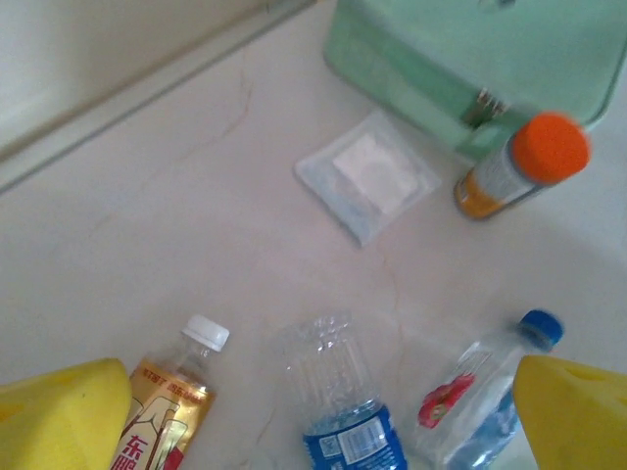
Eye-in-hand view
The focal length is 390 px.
### Pulling the bottle at (x=170, y=384) to centre it in the picture: is the trailing edge its right or left side?
A. left
B. right
A. left

### Which way would a fan aimed from the ribbed white cap at (x=201, y=328) at the orange jar push the air, right or left as seen by the camera?
A. left
B. right
B. right

### Counting the orange jar and the ribbed white cap at (x=201, y=328), how many lie further left in the image than the ribbed white cap at (x=201, y=328): none or one?
A. none
B. one
A. none

### Tearing strips off a print of this image starting at its bottom, which of the orange jar or the ribbed white cap at (x=201, y=328) is torn away first?
A. the ribbed white cap
B. the orange jar
A. the ribbed white cap

### Which of the gripper's sides, left or right, faces the bottle at (x=170, y=384) from the wrist camera's view?
A. right
B. left
B. left

